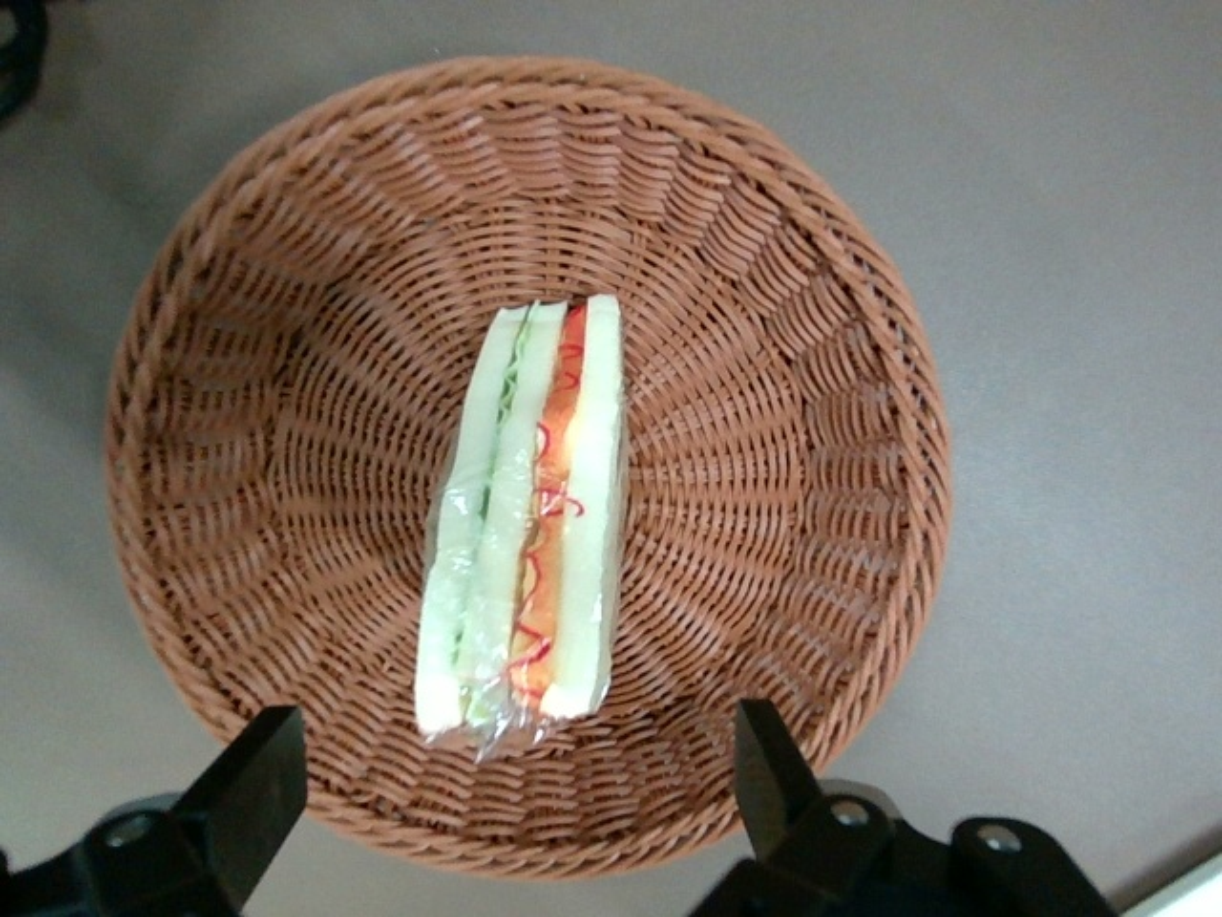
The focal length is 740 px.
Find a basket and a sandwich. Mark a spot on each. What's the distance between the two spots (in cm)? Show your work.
Basket: pixel (800, 476), depth ≈ 29.4 cm
Sandwich: pixel (526, 574), depth ≈ 20.3 cm
Gap in the image plane ≈ 10.1 cm
Depth gap = 29.4 - 20.3 = 9.1 cm
Distance = sqrt(gap in the image plane^2 + depth gap^2) = sqrt(10.1^2 + 9.1^2) = 13.6 cm
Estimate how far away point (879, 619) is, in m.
0.262
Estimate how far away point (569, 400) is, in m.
0.231
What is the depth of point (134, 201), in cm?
28.8
